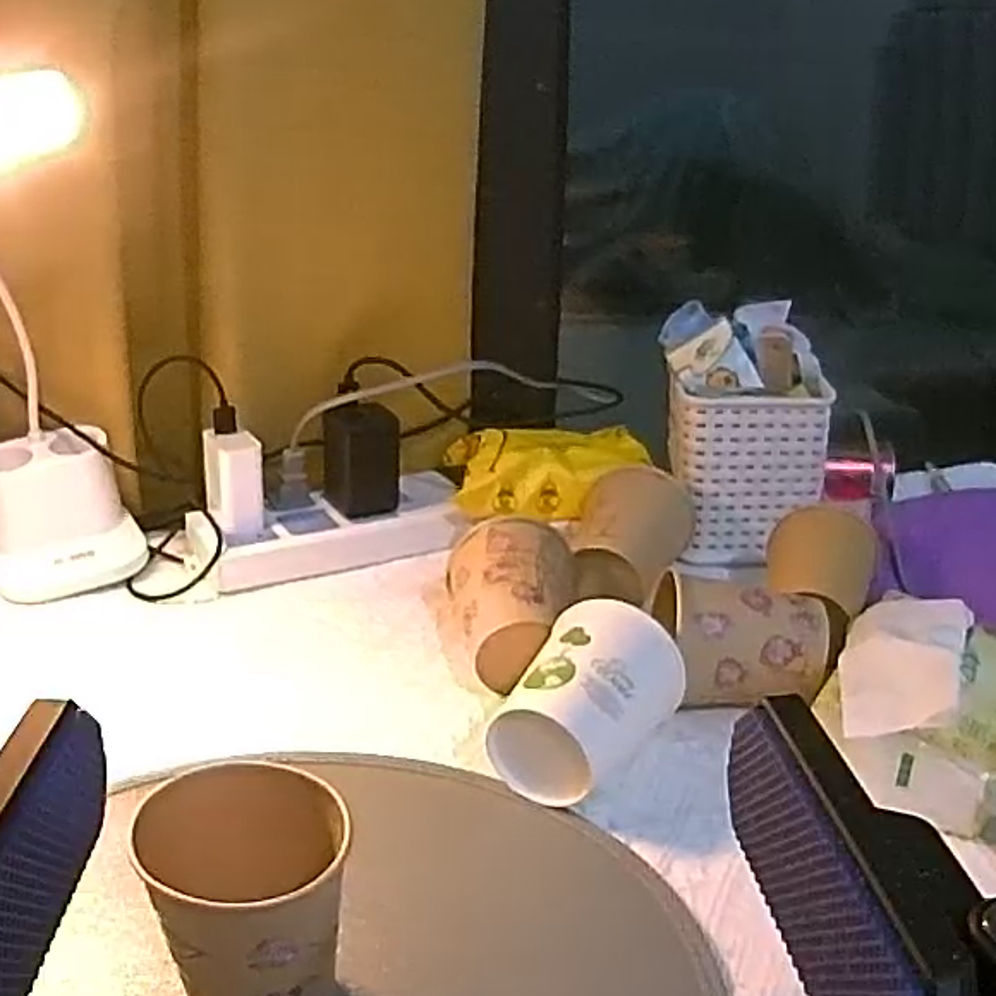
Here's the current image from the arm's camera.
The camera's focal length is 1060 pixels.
**Question:** In the picture, would the white cup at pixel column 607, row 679 be moved right or left to get to the white desk lamp?
(A) left
(B) right
**Answer:** A

**Question:** Compared with the white desk lamp, is the white power strip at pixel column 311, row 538 further right or left in the photo?
(A) left
(B) right
**Answer:** B

**Question:** Versus the white cup, is the white power strip closer or farther in camera depth?
(A) farther
(B) closer
**Answer:** A

